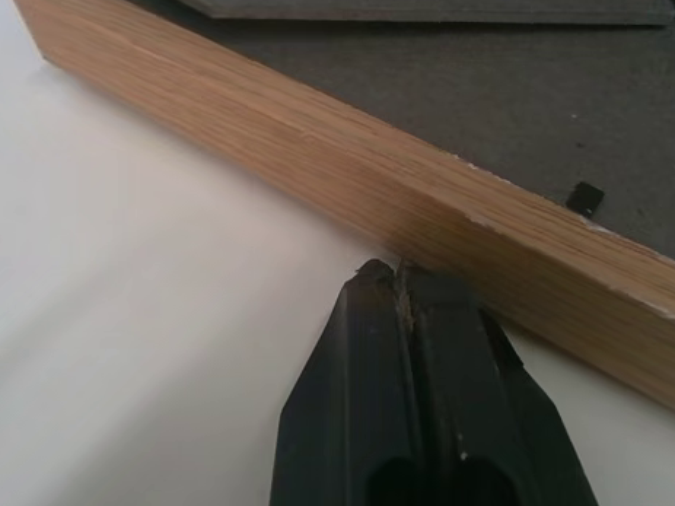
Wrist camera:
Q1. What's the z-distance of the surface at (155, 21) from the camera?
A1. 0.105 metres

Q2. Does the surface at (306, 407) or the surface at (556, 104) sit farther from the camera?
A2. the surface at (556, 104)

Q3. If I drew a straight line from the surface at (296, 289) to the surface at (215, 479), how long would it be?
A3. 0.035 metres

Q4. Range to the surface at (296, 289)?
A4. 0.105 metres

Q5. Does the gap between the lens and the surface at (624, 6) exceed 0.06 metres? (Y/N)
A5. Y

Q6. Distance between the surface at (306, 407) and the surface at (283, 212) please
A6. 0.056 metres

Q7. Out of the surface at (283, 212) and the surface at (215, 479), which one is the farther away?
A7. the surface at (283, 212)

